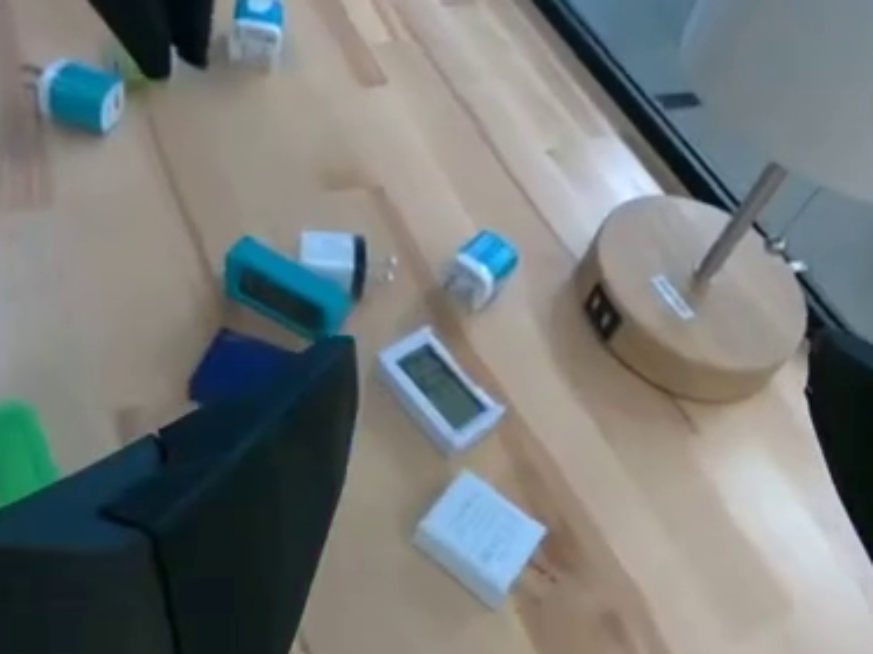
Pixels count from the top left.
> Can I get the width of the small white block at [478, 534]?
5cm
